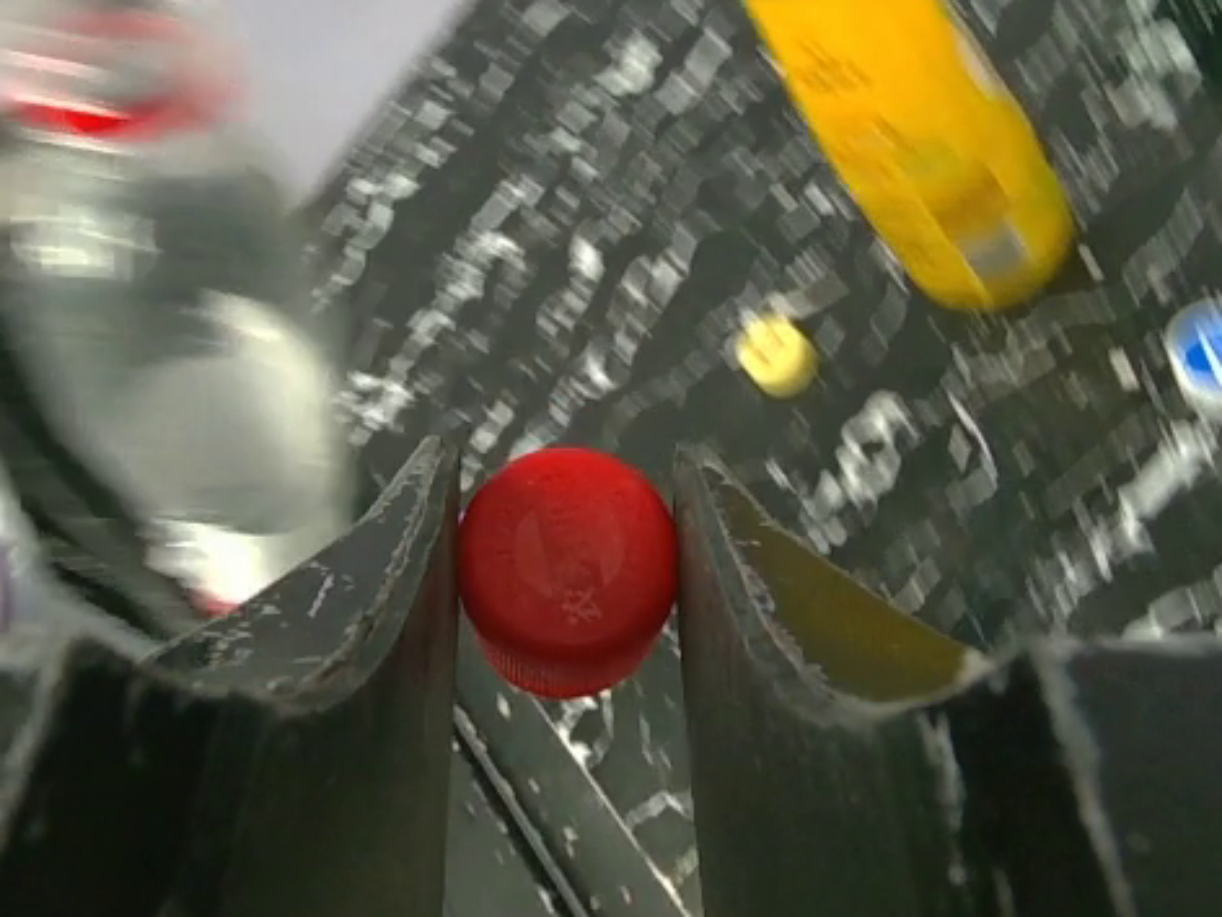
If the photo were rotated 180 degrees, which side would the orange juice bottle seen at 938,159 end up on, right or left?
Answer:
left
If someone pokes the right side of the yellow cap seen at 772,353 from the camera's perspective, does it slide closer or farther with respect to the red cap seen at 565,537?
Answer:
closer
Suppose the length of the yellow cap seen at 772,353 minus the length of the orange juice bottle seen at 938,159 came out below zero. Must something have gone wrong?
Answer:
no
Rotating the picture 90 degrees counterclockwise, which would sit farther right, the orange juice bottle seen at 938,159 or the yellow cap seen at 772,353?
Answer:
the yellow cap
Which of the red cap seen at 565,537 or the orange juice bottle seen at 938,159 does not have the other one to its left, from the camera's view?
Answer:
the red cap
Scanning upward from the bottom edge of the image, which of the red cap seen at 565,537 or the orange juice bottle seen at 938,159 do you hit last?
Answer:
the orange juice bottle
